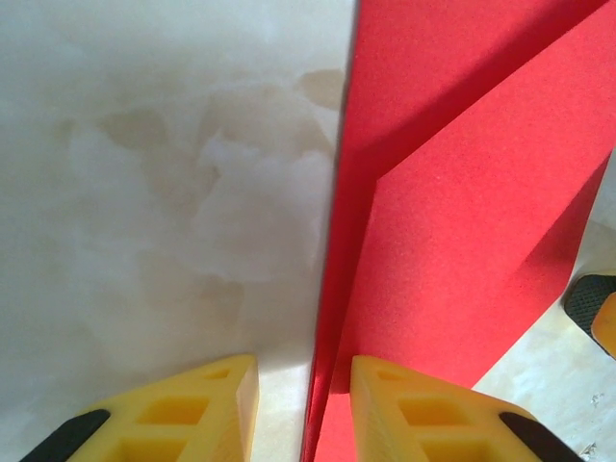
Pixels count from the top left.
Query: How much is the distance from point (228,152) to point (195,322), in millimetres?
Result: roughly 38 millimetres
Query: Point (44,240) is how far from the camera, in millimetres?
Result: roughly 66 millimetres
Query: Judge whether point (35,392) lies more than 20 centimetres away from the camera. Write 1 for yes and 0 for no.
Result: 0
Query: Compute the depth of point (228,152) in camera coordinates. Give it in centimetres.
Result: roughly 7.2 centimetres
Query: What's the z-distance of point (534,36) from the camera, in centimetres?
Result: roughly 8.7 centimetres
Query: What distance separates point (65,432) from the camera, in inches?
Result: roughly 2.3 inches
